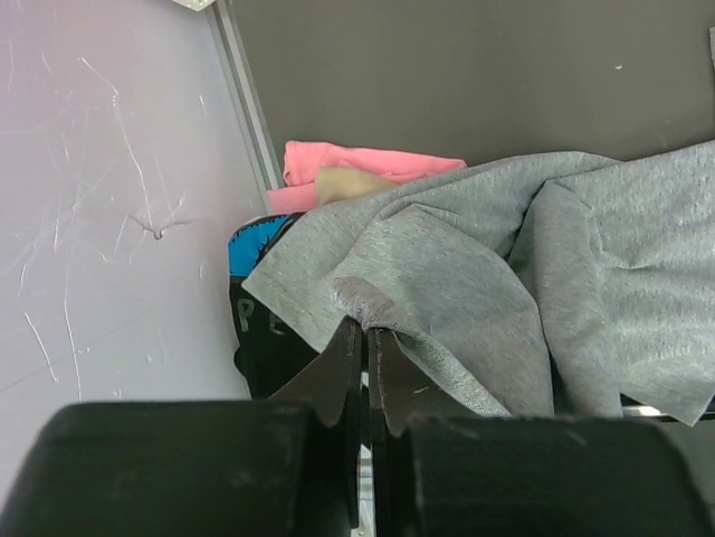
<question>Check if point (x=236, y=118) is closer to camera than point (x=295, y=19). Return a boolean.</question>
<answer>False</answer>
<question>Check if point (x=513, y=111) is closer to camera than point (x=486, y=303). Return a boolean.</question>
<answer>False</answer>
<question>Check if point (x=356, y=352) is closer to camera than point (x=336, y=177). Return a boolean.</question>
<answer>True</answer>
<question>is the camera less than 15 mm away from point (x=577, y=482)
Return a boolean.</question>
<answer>False</answer>
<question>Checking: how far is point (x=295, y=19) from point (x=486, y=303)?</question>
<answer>333 mm.</answer>
